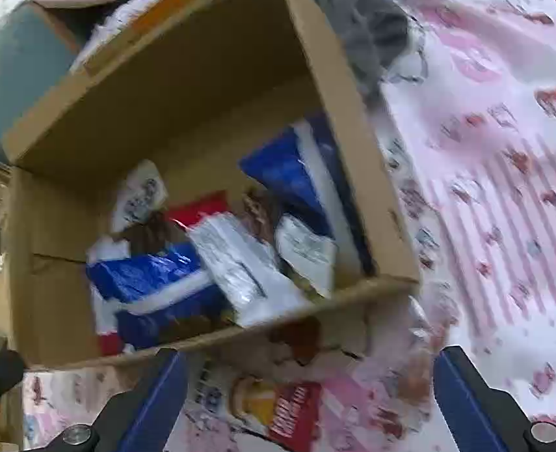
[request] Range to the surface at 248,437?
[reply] Approximately 0.23 m.
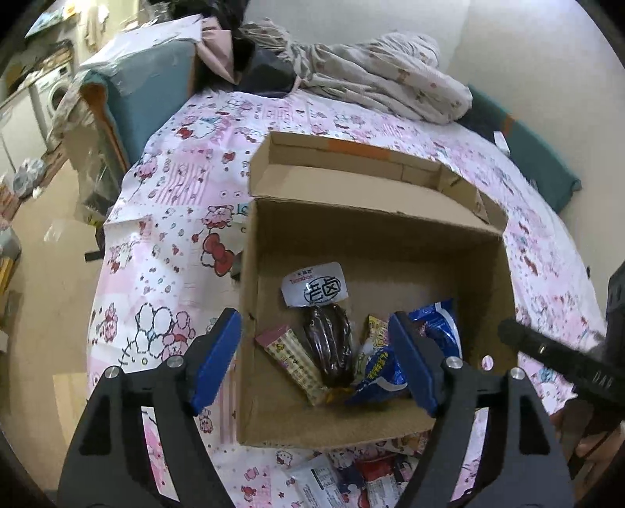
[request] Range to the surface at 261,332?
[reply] Approximately 0.24 m.
